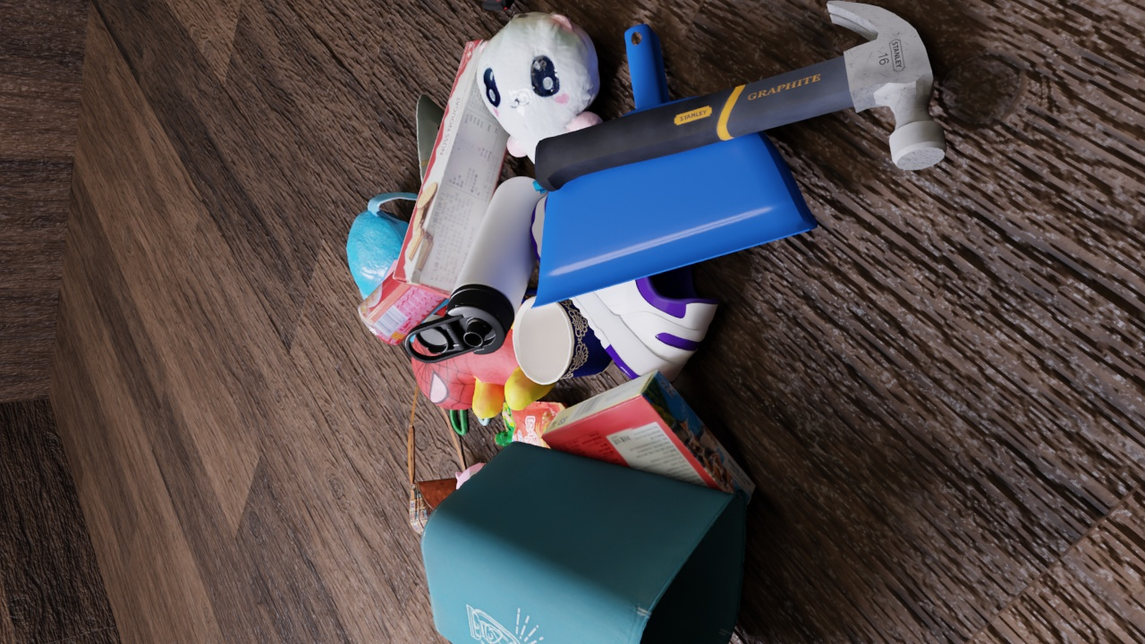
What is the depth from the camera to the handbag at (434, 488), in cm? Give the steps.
Edges: (417, 387), (421, 534)
Real size across the view ≈ 18.4 cm
Size in the image = sqrt((421 - 417)^2 + (534 - 387)^2) = 147 px
Focal length ≈ 820 px
Depth = focal length * real size / size in the image = 820 * 18.4 / 147 = 102.6 cm
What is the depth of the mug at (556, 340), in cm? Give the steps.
Edges: (516, 359), (611, 359)
Real size across the view ≈ 9.6 cm
Size in the image = 611 - 516 = 95 px
Depth = focal length * real size / size in the image = 820 * 9.6 / 95 = 82.9 cm
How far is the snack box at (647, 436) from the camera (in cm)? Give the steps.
Edges: (544, 431), (754, 486)
Real size across the view ≈ 19.8 cm
Size in the image = sqrt((754 - 544)^2 + (486 - 431)^2) = 217 px
Depth = focal length * real size / size in the image = 820 * 19.8 / 217 = 74.8 cm
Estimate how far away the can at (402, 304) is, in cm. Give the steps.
Edges: (427, 286), (377, 338)
Real size across the view ≈ 8.4 cm
Size in the image = sqrt((427 - 377)^2 + (338 - 286)^2) = 72 px
Depth = focal length * real size / size in the image = 820 * 8.4 / 72 = 95.7 cm
